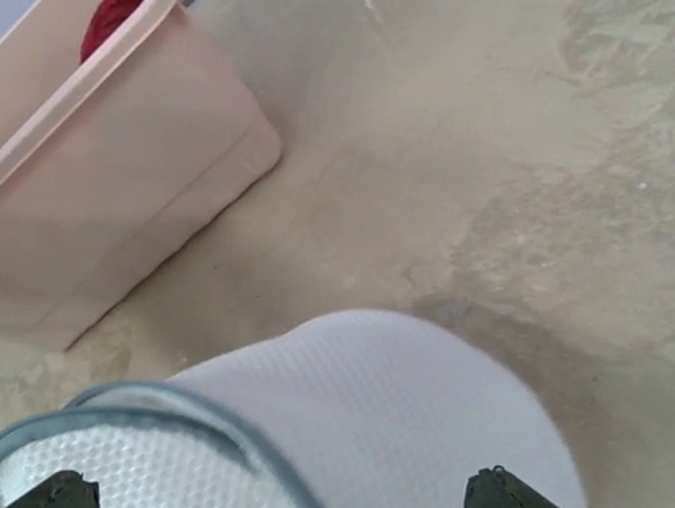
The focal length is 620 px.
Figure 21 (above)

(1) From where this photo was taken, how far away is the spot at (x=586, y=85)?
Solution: Close to 33.0 cm.
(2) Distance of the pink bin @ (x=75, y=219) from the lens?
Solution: 38.2 cm.
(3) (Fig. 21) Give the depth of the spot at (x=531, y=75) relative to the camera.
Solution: 35.4 cm from the camera.
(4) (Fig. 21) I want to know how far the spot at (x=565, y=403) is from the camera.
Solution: Approximately 24.9 cm.
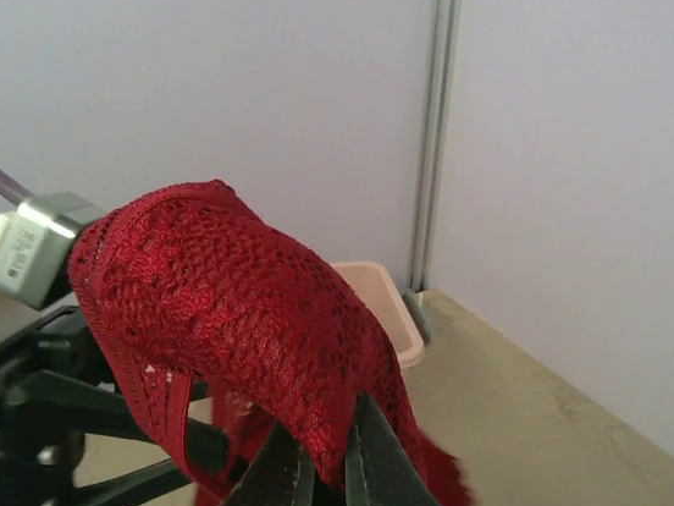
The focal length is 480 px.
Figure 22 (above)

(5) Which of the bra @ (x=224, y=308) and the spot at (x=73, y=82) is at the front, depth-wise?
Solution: Going with the bra @ (x=224, y=308).
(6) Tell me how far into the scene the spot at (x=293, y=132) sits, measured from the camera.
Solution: The depth is 67.4 cm.
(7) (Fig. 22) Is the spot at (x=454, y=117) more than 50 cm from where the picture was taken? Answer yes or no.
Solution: yes
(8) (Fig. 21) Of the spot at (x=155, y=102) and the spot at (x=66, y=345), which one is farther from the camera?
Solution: The spot at (x=66, y=345) is the more distant one.
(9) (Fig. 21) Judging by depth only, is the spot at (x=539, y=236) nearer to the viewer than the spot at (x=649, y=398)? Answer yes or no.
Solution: no
